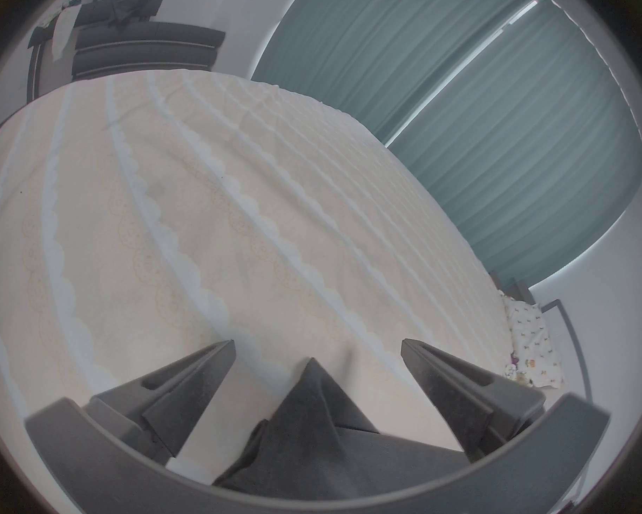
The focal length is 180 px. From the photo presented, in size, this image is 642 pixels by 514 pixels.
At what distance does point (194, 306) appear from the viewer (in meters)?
0.091

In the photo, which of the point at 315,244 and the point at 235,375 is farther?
the point at 315,244

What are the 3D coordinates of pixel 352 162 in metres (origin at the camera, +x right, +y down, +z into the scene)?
(0.074, -0.215, 0.384)

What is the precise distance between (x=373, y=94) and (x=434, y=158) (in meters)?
0.646

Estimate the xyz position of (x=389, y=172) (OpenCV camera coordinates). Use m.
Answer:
(0.230, -0.284, 0.559)

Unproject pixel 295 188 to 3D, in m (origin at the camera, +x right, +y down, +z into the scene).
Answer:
(-0.031, -0.081, 0.206)

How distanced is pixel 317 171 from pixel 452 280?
1.284 ft

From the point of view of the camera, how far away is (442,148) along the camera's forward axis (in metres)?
1.023

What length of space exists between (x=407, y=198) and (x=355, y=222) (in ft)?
1.200

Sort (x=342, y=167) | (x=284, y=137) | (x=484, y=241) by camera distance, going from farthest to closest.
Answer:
(x=484, y=241) > (x=342, y=167) > (x=284, y=137)

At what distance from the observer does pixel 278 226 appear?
16.1cm

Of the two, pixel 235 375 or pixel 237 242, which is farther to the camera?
pixel 237 242

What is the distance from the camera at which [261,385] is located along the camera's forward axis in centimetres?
9.0

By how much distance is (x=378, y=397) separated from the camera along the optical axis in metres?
0.127

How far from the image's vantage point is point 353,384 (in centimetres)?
12.2

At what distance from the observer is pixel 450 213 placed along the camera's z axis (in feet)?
4.030

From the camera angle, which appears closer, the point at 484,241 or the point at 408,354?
the point at 408,354

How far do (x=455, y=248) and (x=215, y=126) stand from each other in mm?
783

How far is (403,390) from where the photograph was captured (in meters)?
0.143

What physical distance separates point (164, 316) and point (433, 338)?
0.289 meters

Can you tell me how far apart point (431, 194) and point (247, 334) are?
1533mm

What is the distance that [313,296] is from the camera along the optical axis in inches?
5.69

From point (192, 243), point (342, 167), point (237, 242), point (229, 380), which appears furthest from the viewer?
point (342, 167)
